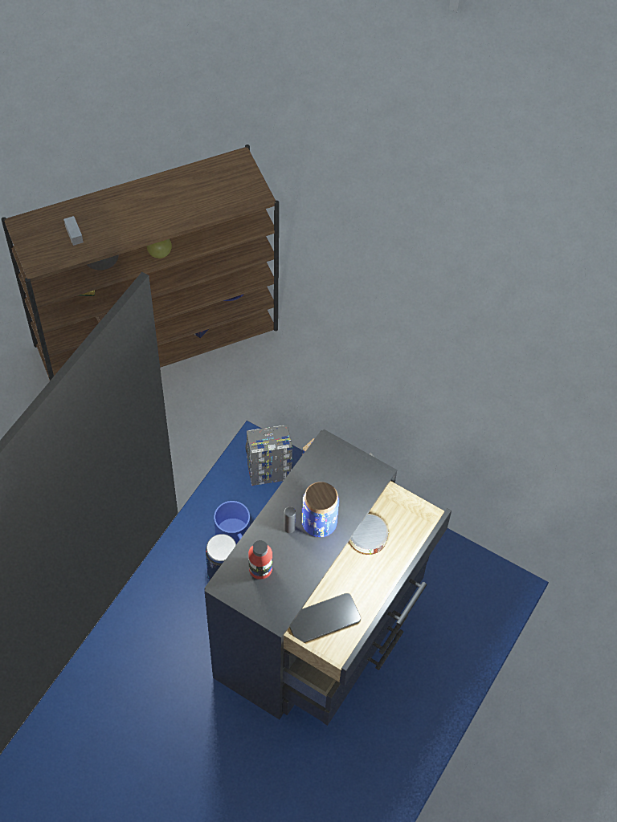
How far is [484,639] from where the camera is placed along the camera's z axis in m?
3.292

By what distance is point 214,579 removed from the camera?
2814 millimetres

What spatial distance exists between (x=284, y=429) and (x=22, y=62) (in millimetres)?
2660

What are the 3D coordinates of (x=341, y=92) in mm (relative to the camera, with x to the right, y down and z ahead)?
(129, -1230, 5340)

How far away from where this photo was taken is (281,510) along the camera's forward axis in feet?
9.512

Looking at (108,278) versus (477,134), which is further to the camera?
(477,134)

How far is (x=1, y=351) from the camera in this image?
184.20 inches

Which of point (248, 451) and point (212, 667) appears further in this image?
point (248, 451)

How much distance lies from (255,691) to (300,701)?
0.395ft

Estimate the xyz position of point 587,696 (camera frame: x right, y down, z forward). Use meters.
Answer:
(0.827, 0.846, 4.095)

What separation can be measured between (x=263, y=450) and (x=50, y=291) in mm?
1132

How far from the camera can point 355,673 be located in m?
3.043

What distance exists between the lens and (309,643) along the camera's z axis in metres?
2.848

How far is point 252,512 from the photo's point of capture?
345.3cm

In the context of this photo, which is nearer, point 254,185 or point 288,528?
point 288,528

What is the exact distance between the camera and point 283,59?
5.426 metres

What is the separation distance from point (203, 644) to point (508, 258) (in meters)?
2.218
